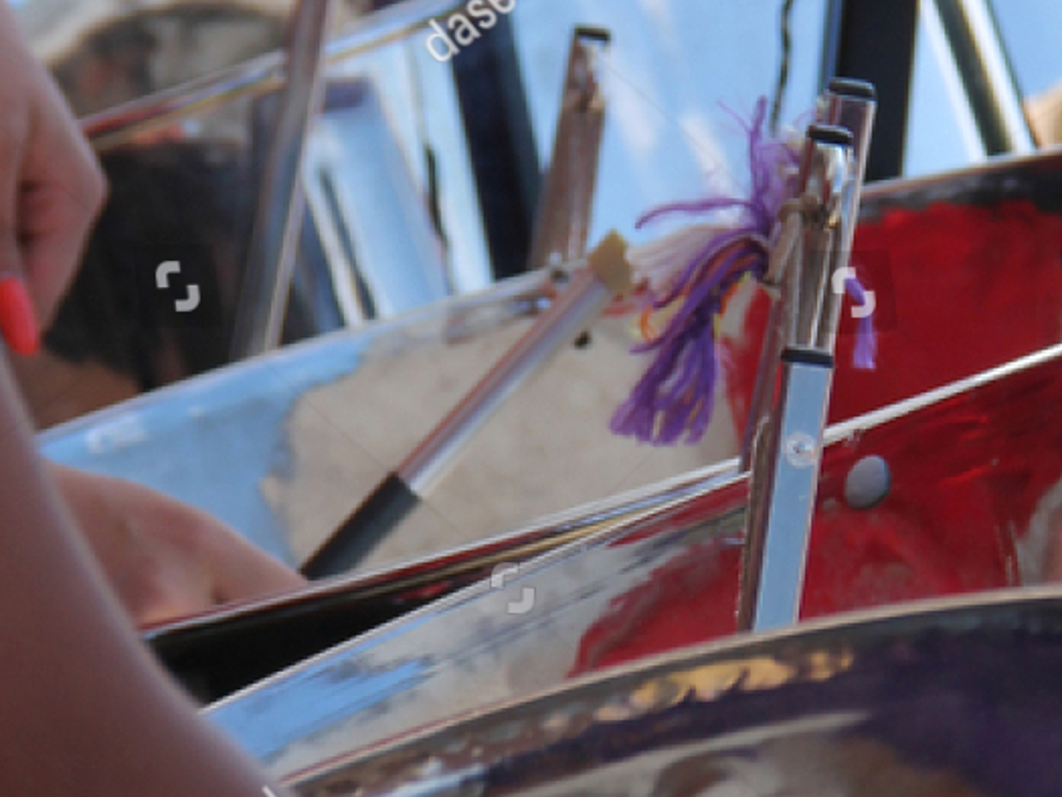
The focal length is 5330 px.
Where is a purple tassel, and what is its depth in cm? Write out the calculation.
Pixel: (706, 292)
Edge pixels: (644, 441), (765, 102)
Apparent size = √((765 - 644)² + (441 - 102)²) = 360 px
Physical size ≈ 13.8 cm
Distance from the camera = focal length × physical size / apparent size = 5330 × 13.8 / 360 = 204.3 cm
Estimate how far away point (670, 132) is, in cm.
263.1
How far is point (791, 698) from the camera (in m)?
1.704
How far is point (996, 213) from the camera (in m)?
2.340
